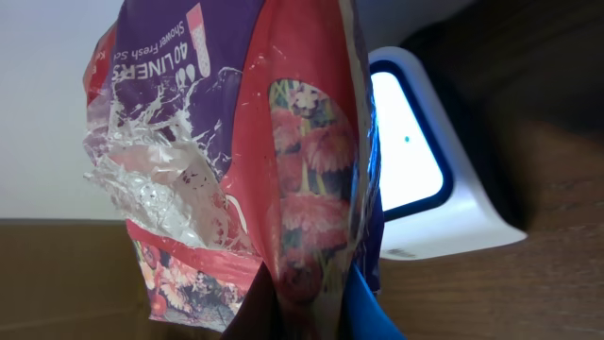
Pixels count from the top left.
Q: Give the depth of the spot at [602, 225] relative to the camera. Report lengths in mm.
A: 151 millimeters
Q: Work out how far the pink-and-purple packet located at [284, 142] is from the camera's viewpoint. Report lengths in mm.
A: 70 millimeters
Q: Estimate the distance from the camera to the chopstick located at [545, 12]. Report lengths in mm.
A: Chopstick not found
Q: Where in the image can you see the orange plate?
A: No orange plate in this image
